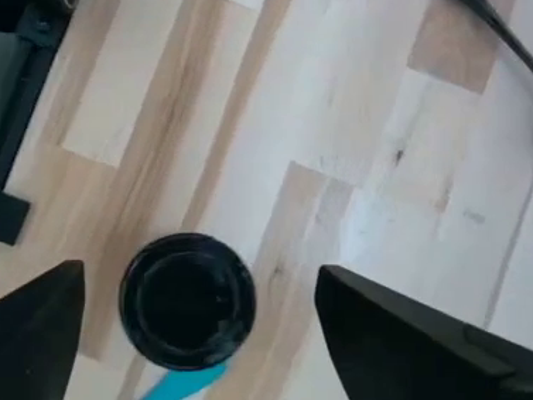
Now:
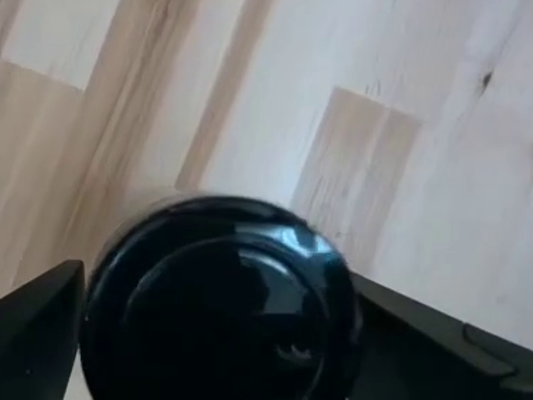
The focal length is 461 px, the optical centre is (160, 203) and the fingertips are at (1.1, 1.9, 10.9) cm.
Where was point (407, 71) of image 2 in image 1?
[342, 150]
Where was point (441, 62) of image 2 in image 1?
[366, 144]
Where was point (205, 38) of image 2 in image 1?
[199, 132]
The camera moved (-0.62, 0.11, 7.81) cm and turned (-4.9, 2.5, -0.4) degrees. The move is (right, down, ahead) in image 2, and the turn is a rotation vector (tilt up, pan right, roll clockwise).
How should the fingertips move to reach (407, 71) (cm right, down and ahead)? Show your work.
Same point in image 1: (342, 150)
Lens distortion: small
With the camera's turn undone = (342, 150) rotated by (4.9, -2.5, 0.4) degrees = (322, 112)
Shift in x = 322 − 407 = -85 px
Pixels from centre = 322 − 160 = 162 px
Depth = (focal length × move right − pixels from centre × move ahead) ÷ shift = (461 × (-0.62) − 162 × 7.81) ÷ (-85) = (-285.82 − 1265.22) ÷ (-85) = -1551.04 ÷ (-85) = 18.2 cm
Right of the camera = (x − centre x) × depth ÷ focal length = (407 − 160) × 18.2 ÷ 461 = 9.8 cm
Down from the camera = (y − centre y) × depth ÷ focal length = (71 − 203) × 18.2 ÷ 461 = -5.2 cm
From the fingertips = (right, down, depth) − fingertips = (9.8, -5.2, 18.2) − (1.1, 1.9, 10.9) = (8.7, -7.1, 7.3) cm
If I closed now, would that point be between the fingertips? no
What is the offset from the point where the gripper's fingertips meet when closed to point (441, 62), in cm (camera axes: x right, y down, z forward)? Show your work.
Same point in image 1: (366, 144)
Lens distortion: small
With the camera's turn undone = (366, 144) rotated by (4.9, -2.5, 0.4) degrees = (346, 106)
Shift in x = 346 − 441 = -95 px
Pixels from centre = 346 − 160 = 186 px
Depth = (focal length × move right − pixels from centre × move ahead) ÷ shift = (461 × (-0.62) − 186 × 7.81) ÷ (-95) = (-285.82 − 1452.66) ÷ (-95) = -1738.48 ÷ (-95) = 18.3 cm
Right of the camera ≈ 11.3 cm
Down from the camera ≈ -5.7 cm
From the fingertips = (right, down, depth) − fingertips = (11.3, -5.7, 18.3) − (1.1, 1.9, 10.9) = (10.2, -7.6, 7.4) cm
If I closed now, would that point be between the fingertips? no
